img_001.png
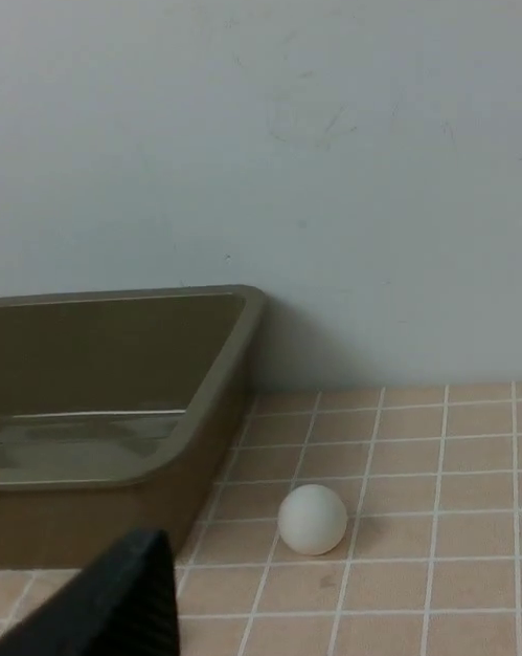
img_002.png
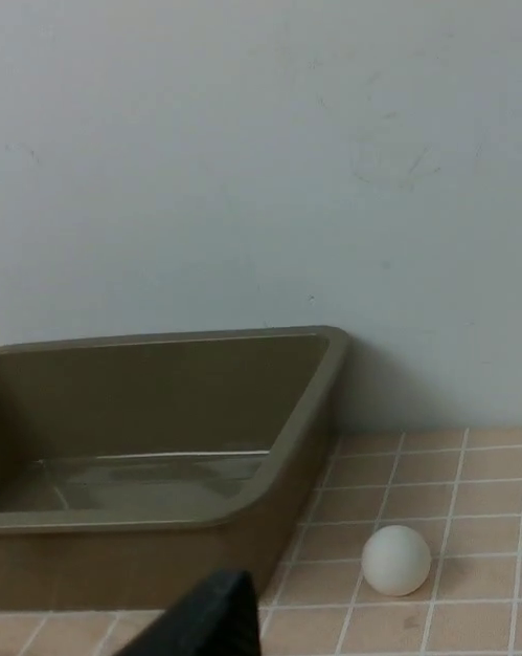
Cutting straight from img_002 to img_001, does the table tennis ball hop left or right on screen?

Left.

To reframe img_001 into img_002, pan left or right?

Left.

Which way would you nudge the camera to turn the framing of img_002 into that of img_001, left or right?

Right.

